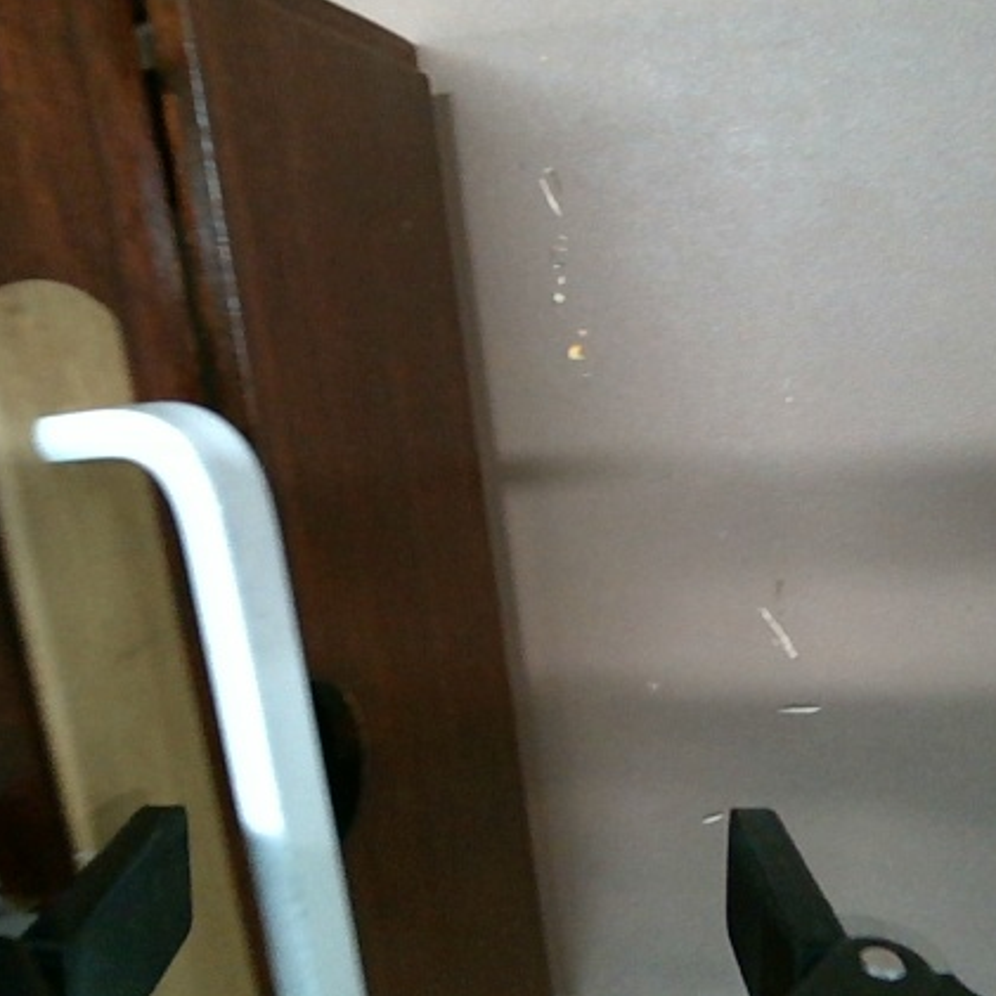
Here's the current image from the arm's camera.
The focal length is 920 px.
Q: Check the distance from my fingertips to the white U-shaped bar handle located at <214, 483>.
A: 7.7 centimeters
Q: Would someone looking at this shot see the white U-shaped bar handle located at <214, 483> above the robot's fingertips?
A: yes
